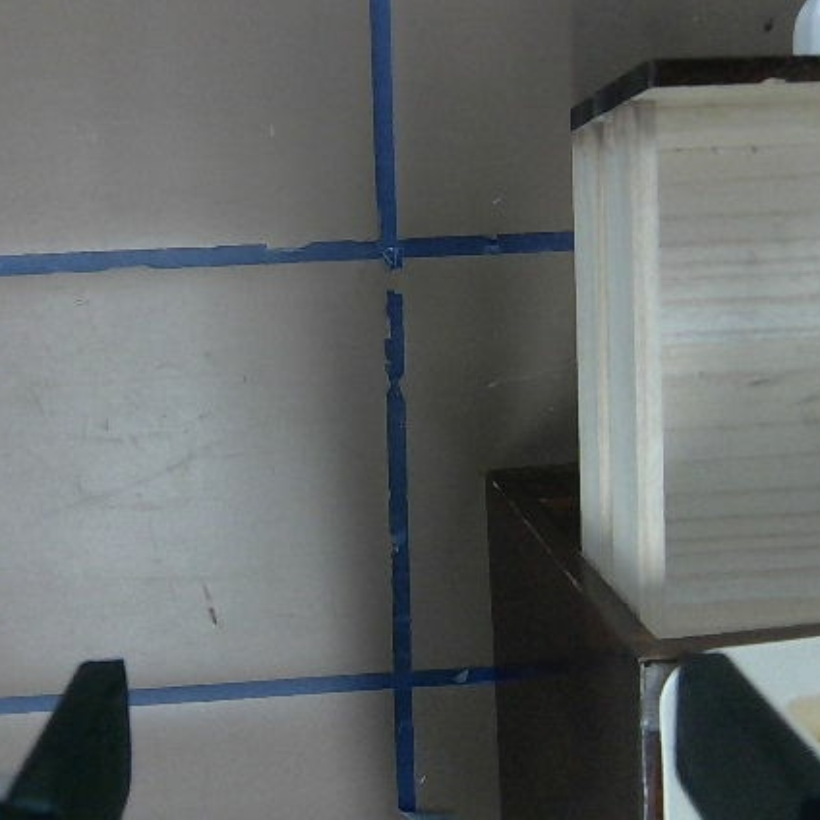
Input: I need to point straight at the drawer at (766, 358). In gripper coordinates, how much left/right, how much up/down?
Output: Right 16.1 cm, up 3.5 cm
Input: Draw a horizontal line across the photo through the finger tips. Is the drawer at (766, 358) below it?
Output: No
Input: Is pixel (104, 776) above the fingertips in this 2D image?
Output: No
